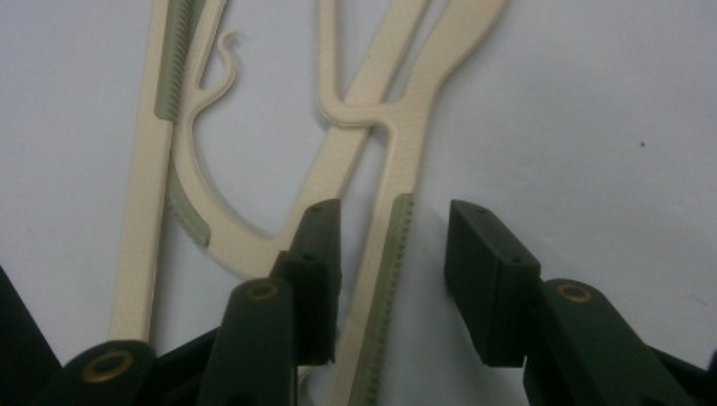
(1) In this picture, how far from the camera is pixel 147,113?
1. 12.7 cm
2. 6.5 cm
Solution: 1
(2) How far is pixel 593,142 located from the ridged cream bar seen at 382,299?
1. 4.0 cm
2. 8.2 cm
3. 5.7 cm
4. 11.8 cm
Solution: 2
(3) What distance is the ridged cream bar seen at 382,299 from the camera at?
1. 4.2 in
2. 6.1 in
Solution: 1
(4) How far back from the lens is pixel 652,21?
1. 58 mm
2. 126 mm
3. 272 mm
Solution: 2
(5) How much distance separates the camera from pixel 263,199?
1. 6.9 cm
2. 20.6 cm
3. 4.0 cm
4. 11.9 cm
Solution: 4
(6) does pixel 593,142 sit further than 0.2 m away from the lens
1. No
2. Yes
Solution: 1
